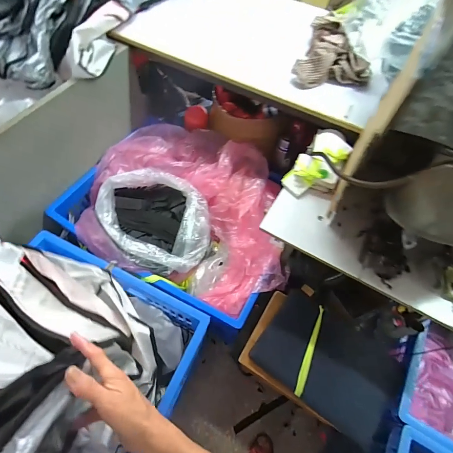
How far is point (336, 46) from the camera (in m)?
0.882
